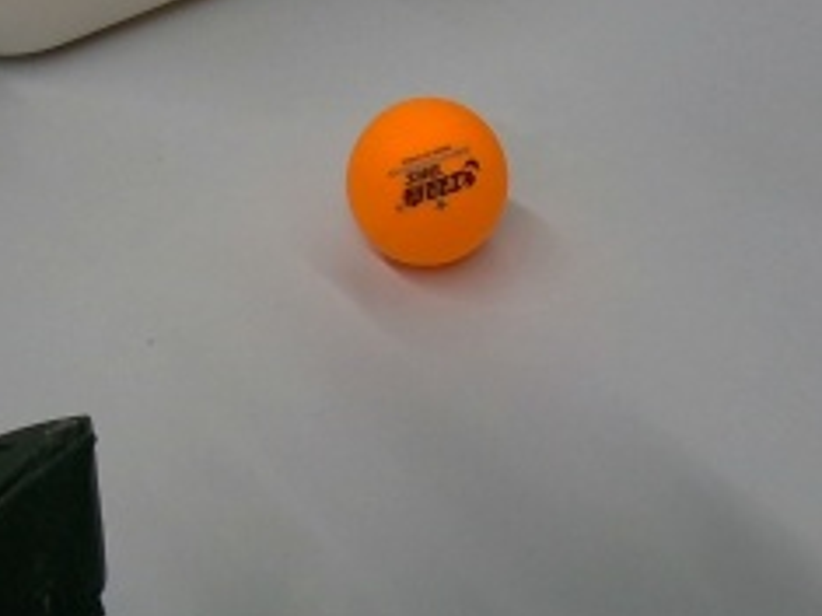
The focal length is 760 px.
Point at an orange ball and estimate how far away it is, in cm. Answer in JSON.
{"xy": [428, 166], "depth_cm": 17.2}
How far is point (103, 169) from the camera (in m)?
0.23
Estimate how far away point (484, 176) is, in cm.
17.5
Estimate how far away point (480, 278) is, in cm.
19.7
